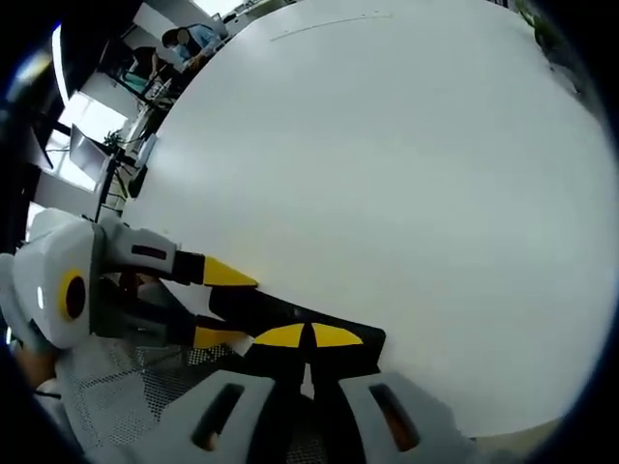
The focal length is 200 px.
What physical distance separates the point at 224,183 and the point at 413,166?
201 mm

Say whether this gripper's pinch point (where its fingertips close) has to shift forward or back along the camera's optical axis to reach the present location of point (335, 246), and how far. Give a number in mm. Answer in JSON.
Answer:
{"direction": "forward", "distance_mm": 22}

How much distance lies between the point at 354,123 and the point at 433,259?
5.37 inches

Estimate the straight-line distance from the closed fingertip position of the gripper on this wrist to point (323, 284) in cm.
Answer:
2.5

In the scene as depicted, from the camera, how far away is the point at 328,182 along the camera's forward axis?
0.540ft

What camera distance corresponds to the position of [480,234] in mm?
104

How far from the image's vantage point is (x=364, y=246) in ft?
0.459

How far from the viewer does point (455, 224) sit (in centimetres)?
11.4

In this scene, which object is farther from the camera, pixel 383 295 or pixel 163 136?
pixel 163 136

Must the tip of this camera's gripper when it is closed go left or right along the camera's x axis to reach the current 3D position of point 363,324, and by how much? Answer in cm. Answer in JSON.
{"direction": "right", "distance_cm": 2.5}

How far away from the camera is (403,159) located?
0.460 feet

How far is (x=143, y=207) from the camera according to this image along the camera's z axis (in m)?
0.369

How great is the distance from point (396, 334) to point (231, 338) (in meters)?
0.137

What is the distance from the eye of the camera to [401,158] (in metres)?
0.141

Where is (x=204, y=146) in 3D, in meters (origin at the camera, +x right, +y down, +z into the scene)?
(-0.167, -0.140, 0.279)

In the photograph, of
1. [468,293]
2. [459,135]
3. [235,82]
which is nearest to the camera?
[468,293]

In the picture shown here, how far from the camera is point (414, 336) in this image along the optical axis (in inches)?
4.30

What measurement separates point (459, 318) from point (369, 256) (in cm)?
8.0

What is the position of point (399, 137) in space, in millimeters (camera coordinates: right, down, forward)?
(77, -80, 145)

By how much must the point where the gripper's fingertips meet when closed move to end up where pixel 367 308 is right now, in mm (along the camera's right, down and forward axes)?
(29, -3, 1)

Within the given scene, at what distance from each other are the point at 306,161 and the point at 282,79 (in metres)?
0.176

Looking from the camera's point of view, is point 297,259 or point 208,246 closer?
point 297,259

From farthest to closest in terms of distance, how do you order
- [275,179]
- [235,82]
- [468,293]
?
[235,82] > [275,179] > [468,293]

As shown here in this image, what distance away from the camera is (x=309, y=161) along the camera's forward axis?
0.584 ft

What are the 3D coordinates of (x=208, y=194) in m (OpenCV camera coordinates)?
(-0.127, -0.049, 0.236)

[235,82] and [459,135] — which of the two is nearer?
[459,135]

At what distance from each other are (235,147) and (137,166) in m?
0.464
